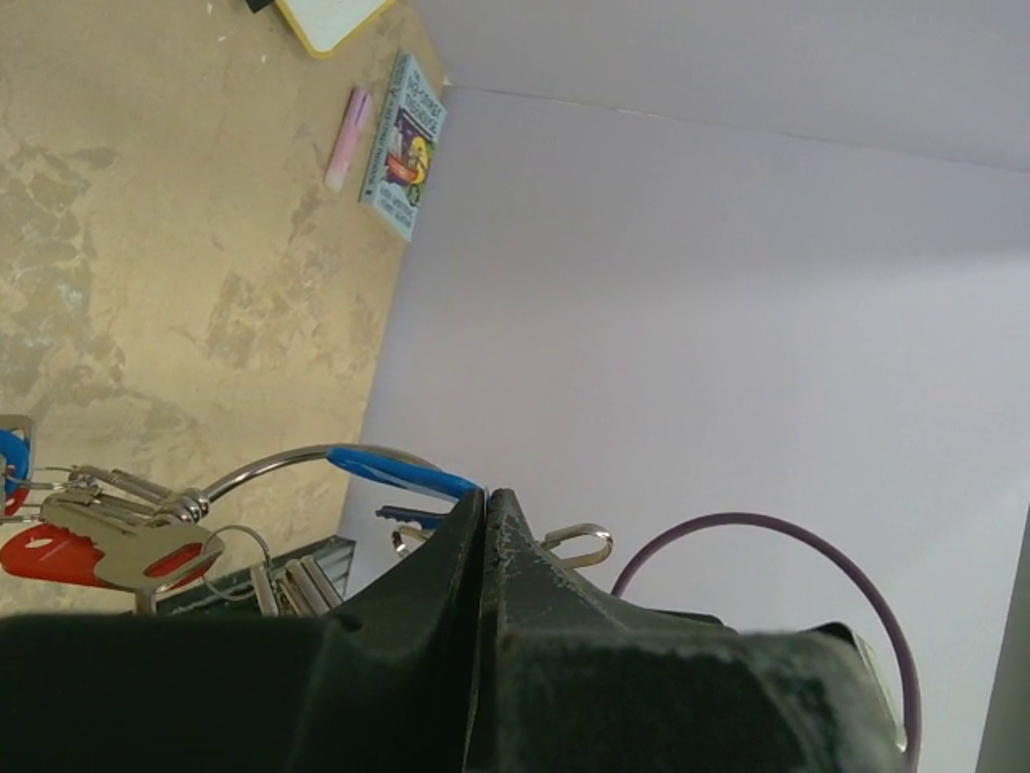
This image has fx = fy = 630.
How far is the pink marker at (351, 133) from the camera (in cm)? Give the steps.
Real size: about 11.8 cm
Opposite edges: (333, 190), (365, 90)
Size in pixels = sqrt((365 - 333)^2 + (190 - 90)^2) = 105 px
Distance from the camera = focal length * real size / size in pixels = 630 * 11.8 / 105 = 70.8 cm
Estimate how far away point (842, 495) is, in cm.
87.5
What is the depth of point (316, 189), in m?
0.651
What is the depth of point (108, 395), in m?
0.442
